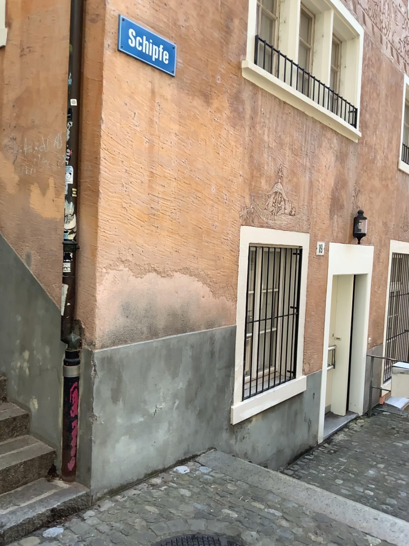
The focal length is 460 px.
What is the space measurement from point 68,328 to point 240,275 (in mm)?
1649

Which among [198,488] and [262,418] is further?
[262,418]

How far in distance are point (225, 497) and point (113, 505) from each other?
28.4 inches

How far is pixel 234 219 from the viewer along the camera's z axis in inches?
153

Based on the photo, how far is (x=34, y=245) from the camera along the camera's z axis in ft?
10.2

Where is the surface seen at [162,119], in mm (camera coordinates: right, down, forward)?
(-295, -1029, 3088)

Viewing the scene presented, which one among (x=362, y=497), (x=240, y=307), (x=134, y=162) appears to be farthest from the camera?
(x=362, y=497)

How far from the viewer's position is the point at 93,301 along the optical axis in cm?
278

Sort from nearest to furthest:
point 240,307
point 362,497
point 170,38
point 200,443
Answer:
point 170,38 < point 200,443 < point 240,307 < point 362,497

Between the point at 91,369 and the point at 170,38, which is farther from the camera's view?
the point at 170,38

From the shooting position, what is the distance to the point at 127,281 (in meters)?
2.93

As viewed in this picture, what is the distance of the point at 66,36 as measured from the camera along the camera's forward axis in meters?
2.94

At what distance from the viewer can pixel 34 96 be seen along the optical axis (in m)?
3.10

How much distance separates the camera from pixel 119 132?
2.79 meters

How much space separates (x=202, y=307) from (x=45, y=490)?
165 cm

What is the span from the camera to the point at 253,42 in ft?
12.7

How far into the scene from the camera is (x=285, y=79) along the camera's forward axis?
4438 mm

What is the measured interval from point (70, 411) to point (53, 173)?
1.53 m

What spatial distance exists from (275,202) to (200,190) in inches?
43.1

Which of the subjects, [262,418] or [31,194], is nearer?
[31,194]

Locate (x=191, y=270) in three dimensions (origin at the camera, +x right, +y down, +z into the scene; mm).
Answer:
(-104, -4, 3467)

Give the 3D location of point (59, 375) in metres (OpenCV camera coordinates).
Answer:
(-0.95, 0.67, 2.96)

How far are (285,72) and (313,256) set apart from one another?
1.89 metres
